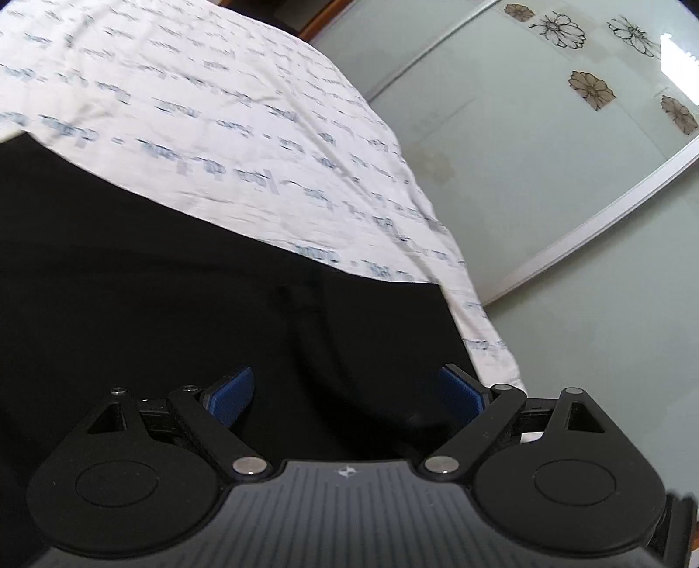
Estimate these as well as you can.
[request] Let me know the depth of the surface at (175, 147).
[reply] Somewhere near 19.3cm.
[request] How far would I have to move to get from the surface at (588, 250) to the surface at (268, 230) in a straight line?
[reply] Close to 64.8cm.
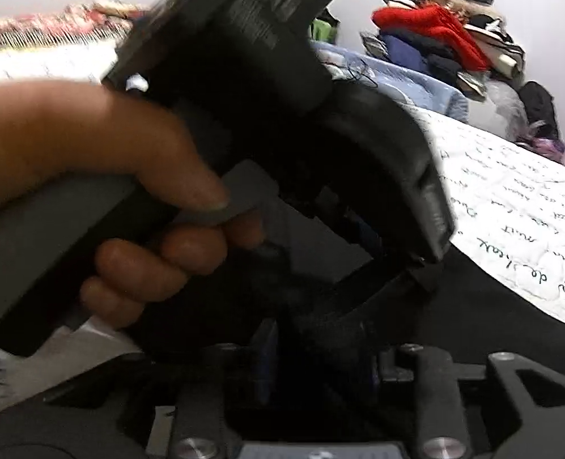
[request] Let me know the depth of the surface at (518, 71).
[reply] Somewhere near 213.7cm.
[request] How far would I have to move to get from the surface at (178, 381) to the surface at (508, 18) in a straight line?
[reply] Close to 285.2cm.
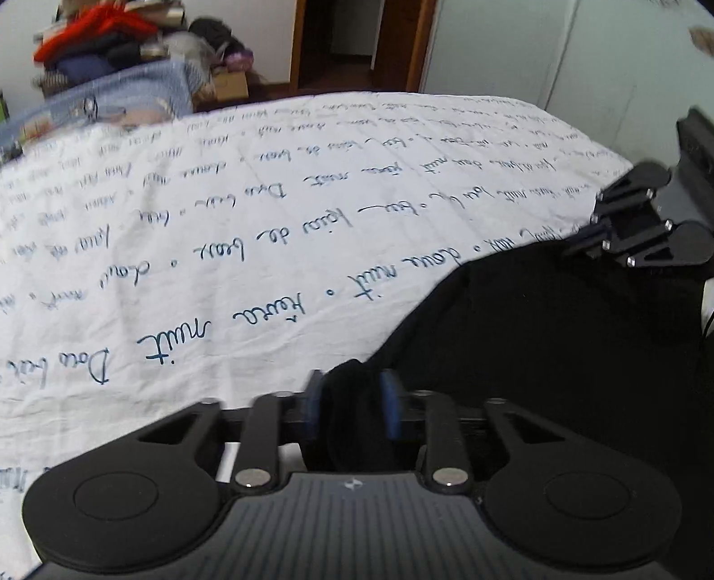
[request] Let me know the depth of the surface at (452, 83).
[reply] Somewhere near 130.6cm.
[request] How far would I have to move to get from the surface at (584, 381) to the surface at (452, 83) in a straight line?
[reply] Close to 155.5cm.
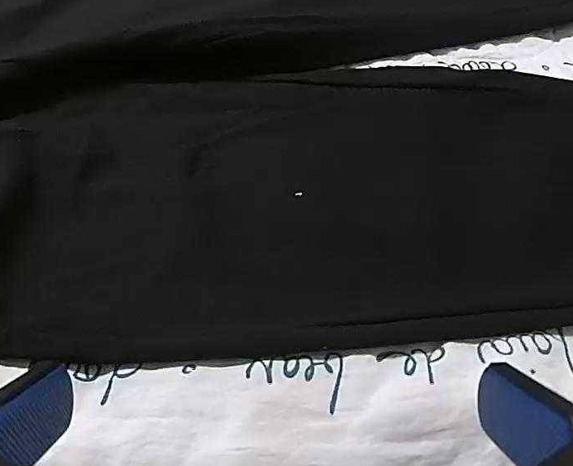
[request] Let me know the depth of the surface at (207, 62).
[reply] Somewhere near 32.4cm.
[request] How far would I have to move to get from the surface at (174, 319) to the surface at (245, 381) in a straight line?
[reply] Close to 3.4cm.
